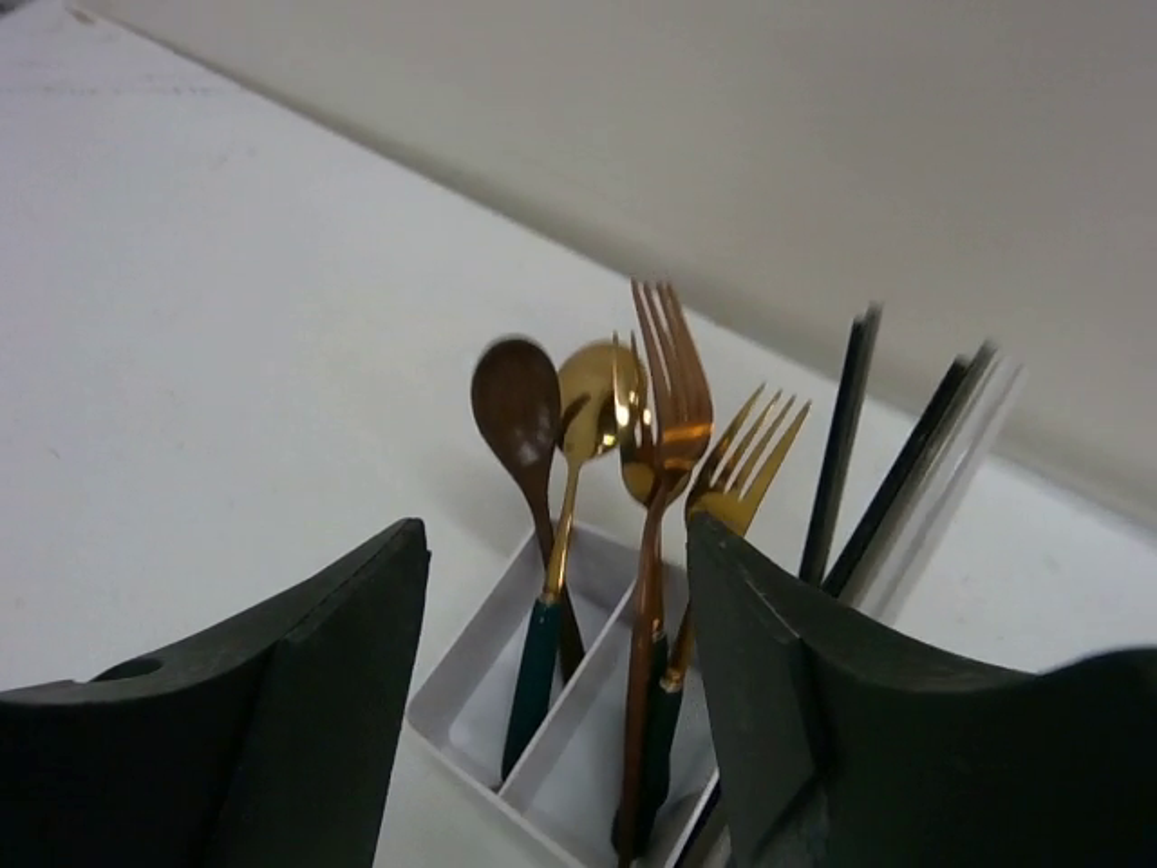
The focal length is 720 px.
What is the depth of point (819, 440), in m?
0.375
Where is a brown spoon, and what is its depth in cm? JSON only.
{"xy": [516, 398], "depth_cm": 25.3}
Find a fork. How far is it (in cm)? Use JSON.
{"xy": [680, 387], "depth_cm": 22.2}
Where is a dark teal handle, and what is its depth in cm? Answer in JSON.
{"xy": [539, 651], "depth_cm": 27.7}
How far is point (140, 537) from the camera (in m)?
0.354
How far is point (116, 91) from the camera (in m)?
0.532
